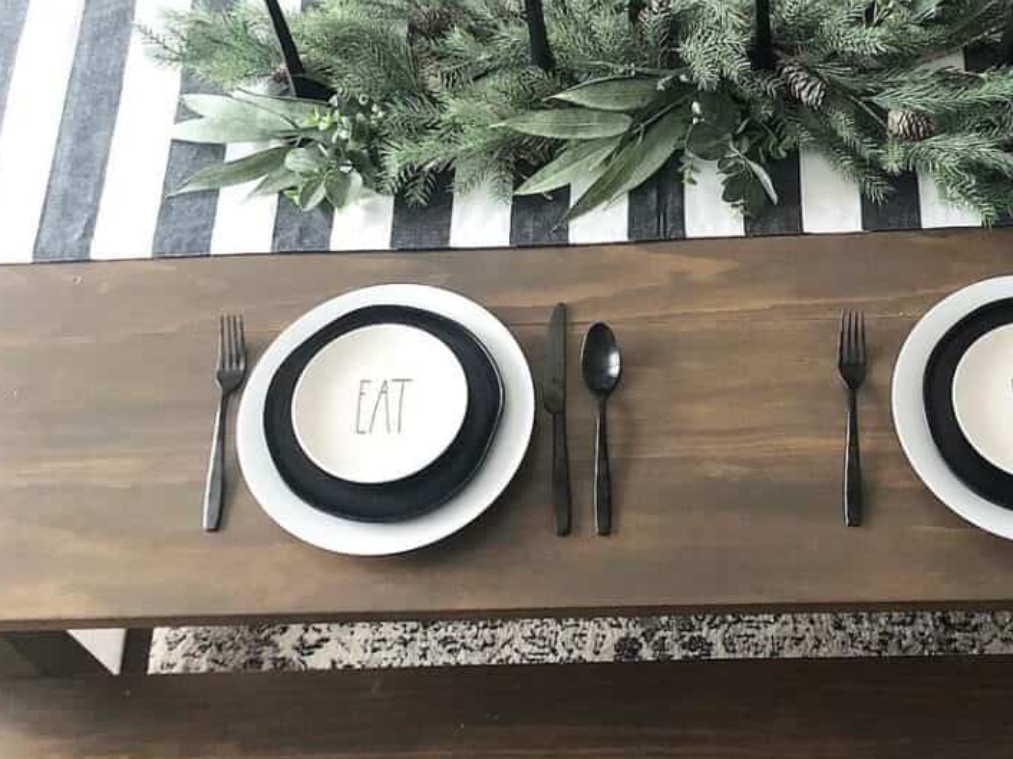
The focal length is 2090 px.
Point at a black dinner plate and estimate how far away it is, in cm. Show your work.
Position in the image: (418, 482)
Edge pixels: (276, 468), (502, 382)
Size in the image = sqrt((502 - 276)**2 + (468 - 382)**2) = 242 px
Real size ~ 21.3 cm
Distance from the camera = focal length * real size / size in the image = 2090 * 21.3 / 242 = 184.0 cm
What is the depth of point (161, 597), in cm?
179.9
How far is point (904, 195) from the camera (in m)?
1.98
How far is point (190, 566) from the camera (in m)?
1.81
